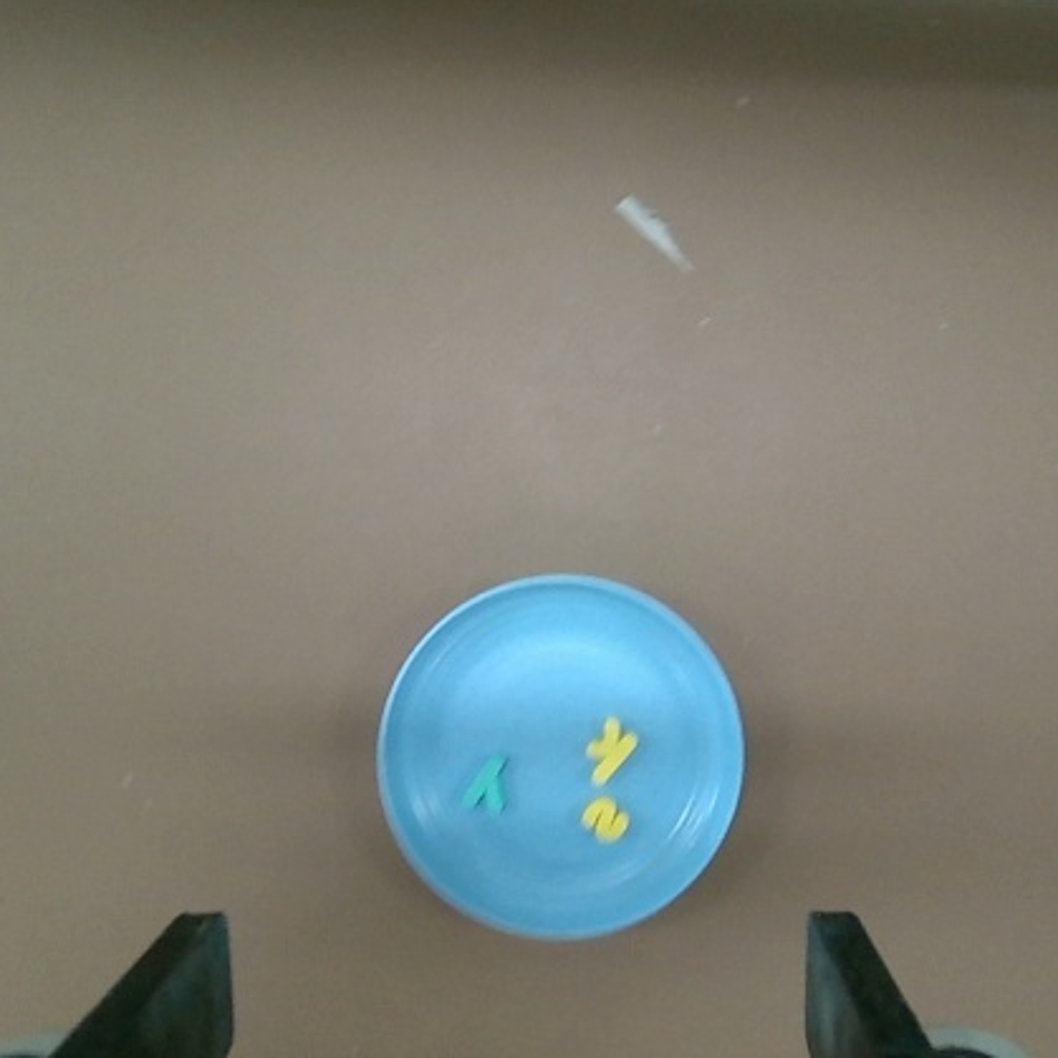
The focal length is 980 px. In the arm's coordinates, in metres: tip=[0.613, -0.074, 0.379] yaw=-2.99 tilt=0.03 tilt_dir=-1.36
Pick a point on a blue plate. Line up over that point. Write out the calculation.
Blue plate: pixel (526, 677)
Spot straight below the gripper: (568, 639)
Gap right in the picture ~ -0.023 m
Gap up in the picture ~ -0.021 m
Picture right, in the arm's axes = (cos(yaw), sin(yaw)) = (cos(-2.99), sin(-2.99)) = (-0.989, -0.151)
Picture up, in the arm's axes = (-sin(yaw), cos(yaw)) = (0.151, -0.989)
Move = gap right * picture right + gap up * picture up = -0.023 * (-0.989, -0.151) + (-0.021) * (0.151, -0.989) = (0.020, 0.024) m
New position = tip + move = (0.613, -0.074) + (0.020, 0.024) = (0.633, -0.050) m
Length of the move = sqrt(0.020**2 + 0.024**2) = 0.031 m
Lined up before the move (within 0.02 m)? 0.031 >= 0.02, so no
